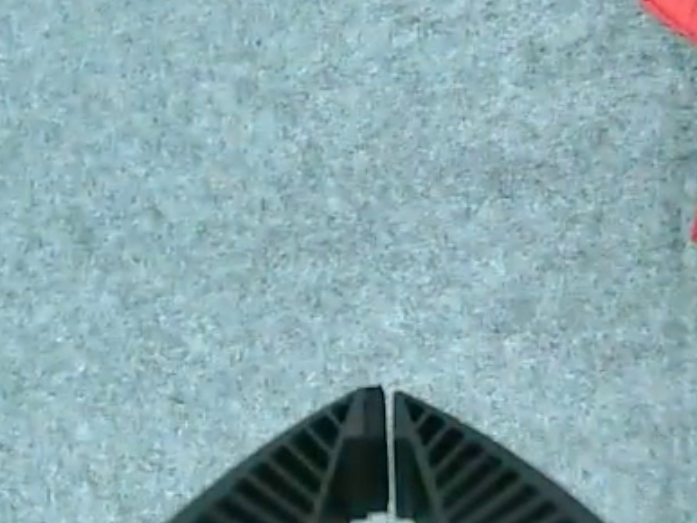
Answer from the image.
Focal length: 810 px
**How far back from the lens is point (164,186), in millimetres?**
It's roughly 386 millimetres from the lens.

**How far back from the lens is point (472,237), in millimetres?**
It's roughly 312 millimetres from the lens.

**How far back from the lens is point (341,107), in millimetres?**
It's roughly 345 millimetres from the lens.

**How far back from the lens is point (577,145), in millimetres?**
It's roughly 295 millimetres from the lens.

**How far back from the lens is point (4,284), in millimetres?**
It's roughly 429 millimetres from the lens.

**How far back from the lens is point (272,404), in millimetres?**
It's roughly 348 millimetres from the lens.

